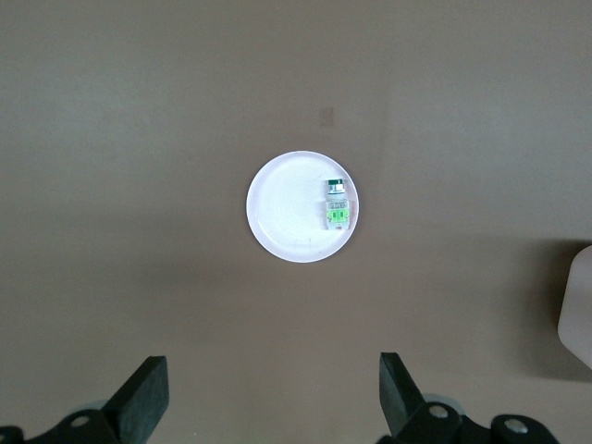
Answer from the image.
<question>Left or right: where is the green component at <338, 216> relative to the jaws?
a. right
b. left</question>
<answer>a</answer>
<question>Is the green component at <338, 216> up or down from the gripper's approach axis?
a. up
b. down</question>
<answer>a</answer>
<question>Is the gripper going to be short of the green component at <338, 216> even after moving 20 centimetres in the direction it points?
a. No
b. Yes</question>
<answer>b</answer>
